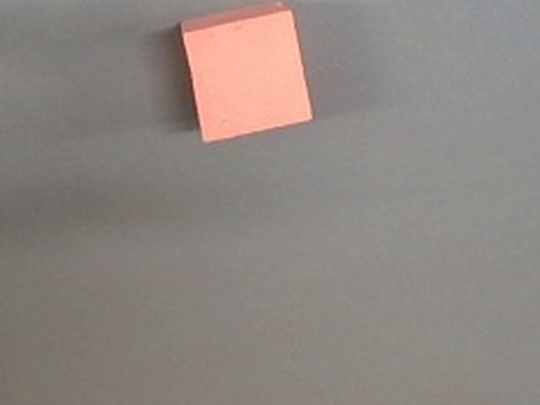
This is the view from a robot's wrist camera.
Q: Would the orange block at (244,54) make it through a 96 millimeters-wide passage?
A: yep
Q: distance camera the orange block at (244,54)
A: about 46.0 centimeters
